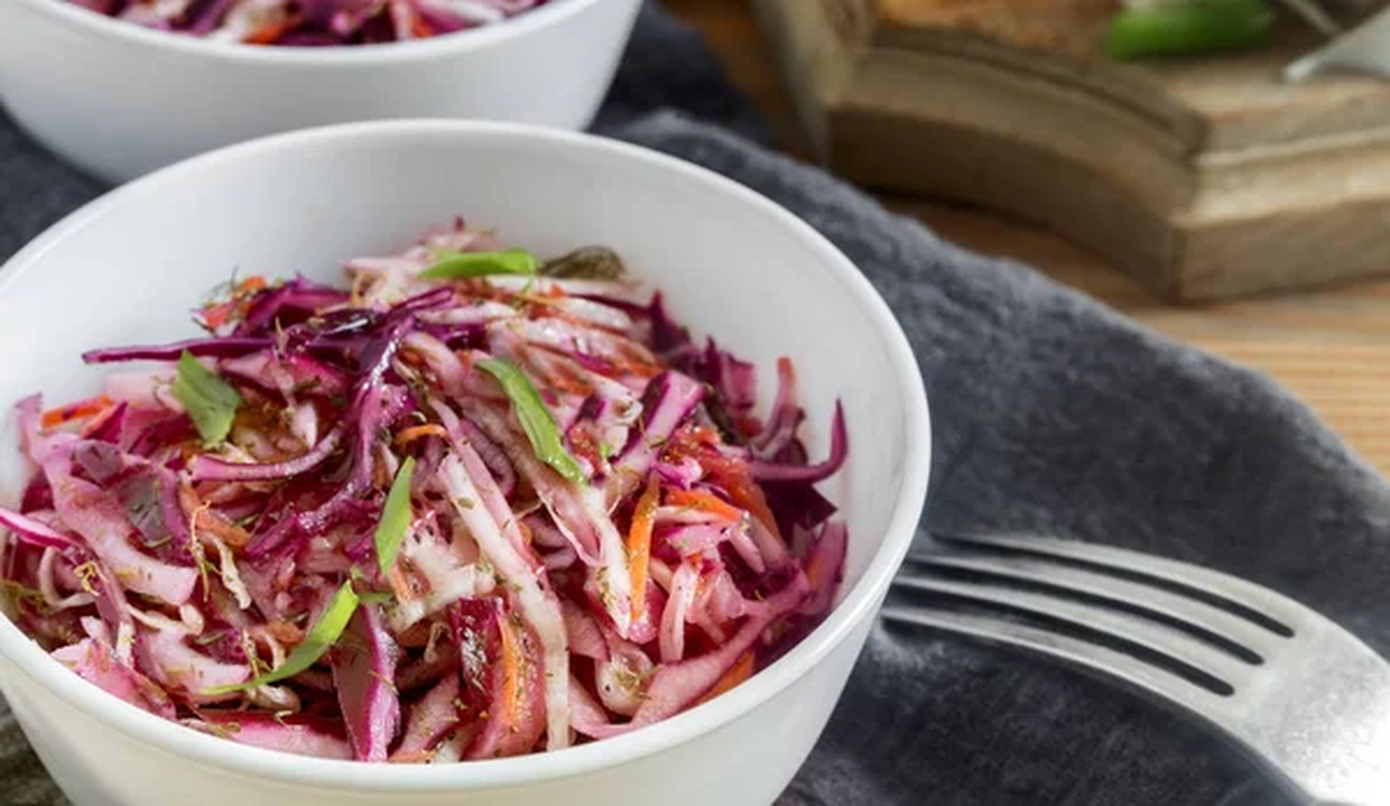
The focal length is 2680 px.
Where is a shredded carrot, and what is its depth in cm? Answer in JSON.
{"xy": [642, 545], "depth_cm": 35.5}
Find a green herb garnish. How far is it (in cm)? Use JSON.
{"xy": [309, 642], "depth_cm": 34.2}
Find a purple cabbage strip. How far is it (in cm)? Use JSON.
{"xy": [367, 684], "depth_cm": 34.1}
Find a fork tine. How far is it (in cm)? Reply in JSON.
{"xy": [1108, 596], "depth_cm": 40.2}
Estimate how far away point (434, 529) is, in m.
0.35
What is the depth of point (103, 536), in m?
0.36
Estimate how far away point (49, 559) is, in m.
0.36
